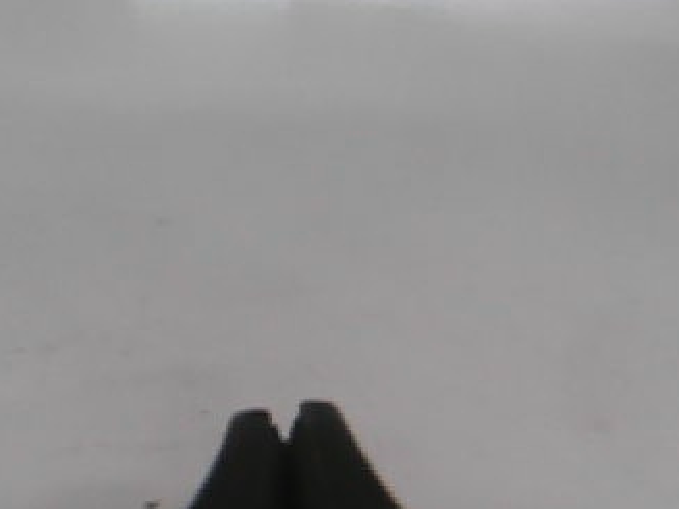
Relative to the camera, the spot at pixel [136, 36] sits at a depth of 0.163m.
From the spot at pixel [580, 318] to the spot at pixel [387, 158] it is 0.038m.
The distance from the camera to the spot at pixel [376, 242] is 0.159m.
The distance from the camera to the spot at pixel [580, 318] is 0.158m.
